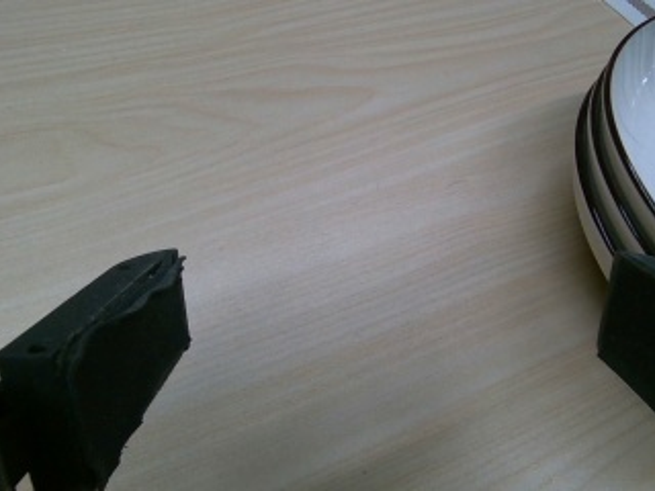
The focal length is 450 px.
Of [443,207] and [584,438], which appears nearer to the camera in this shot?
[584,438]

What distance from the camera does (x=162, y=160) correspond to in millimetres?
174

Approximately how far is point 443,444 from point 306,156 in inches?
4.50

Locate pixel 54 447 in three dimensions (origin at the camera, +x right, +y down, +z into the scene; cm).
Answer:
(-3.7, 2.8, 6.2)

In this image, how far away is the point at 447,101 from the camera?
0.656ft

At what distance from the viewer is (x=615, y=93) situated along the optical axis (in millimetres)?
143

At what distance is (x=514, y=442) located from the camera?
12.4cm

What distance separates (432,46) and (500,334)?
15.2 centimetres

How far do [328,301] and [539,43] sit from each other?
0.186m

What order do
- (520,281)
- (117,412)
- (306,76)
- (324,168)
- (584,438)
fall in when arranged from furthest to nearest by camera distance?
(306,76) → (324,168) → (520,281) → (584,438) → (117,412)

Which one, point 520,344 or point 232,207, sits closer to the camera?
point 520,344

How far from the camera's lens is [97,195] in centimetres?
16.4

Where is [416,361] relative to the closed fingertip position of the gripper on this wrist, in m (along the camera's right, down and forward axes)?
(0.012, 0.028, 0.023)

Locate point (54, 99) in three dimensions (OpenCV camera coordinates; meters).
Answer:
(-0.112, -0.060, 0.188)

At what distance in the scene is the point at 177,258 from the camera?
0.089 m

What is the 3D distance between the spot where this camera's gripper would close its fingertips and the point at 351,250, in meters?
0.044

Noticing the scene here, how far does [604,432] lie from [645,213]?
6.6cm

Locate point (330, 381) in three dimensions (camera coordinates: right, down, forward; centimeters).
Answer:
(0.1, 4.0, 13.2)

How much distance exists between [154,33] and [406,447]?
20.9 cm

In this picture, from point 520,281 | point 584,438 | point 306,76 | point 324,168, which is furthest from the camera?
point 306,76

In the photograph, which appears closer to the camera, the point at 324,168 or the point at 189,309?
the point at 189,309

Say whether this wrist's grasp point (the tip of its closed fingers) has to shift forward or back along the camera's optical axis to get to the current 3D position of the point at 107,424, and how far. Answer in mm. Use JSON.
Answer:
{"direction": "back", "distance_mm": 46}

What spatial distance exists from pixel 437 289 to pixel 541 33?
17.3cm

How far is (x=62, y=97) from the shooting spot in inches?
7.44

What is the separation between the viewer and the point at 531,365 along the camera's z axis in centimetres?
13.7

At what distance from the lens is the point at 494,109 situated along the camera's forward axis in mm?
198

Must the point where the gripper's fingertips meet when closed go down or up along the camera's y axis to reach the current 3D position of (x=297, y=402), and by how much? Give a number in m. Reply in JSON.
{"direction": "down", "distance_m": 0.038}
